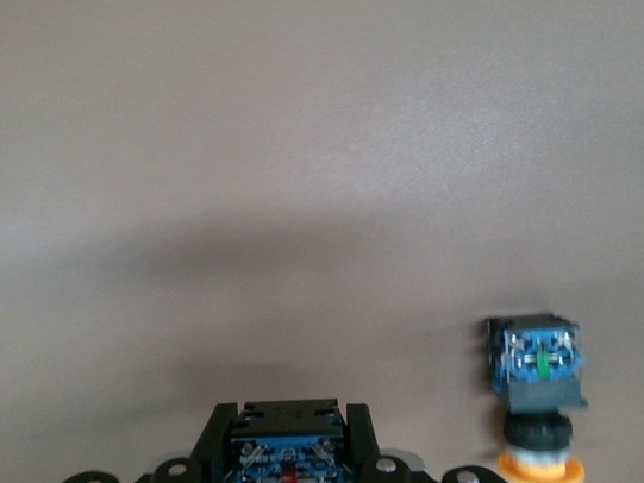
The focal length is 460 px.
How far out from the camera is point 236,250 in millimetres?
231

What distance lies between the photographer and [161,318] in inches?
9.26

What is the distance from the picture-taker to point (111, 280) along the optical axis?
0.23 metres

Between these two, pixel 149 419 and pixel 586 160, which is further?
pixel 149 419

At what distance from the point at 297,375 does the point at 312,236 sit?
0.238ft

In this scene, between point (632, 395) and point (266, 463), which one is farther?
point (632, 395)

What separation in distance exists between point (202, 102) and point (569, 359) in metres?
0.21

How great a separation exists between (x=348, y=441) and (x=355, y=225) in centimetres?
11.3

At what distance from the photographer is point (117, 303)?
0.772ft

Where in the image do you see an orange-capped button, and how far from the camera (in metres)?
(539,389), 0.203 metres

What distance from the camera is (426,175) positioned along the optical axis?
0.22 metres

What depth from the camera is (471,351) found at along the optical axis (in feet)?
0.76

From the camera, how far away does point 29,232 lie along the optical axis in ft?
0.77

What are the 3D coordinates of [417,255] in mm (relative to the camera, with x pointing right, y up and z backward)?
(47, -7, -227)

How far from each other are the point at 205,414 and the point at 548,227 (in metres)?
0.20

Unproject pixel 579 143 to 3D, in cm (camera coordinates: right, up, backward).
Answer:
(12.2, 4.7, -21.9)

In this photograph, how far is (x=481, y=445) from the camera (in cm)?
23.6
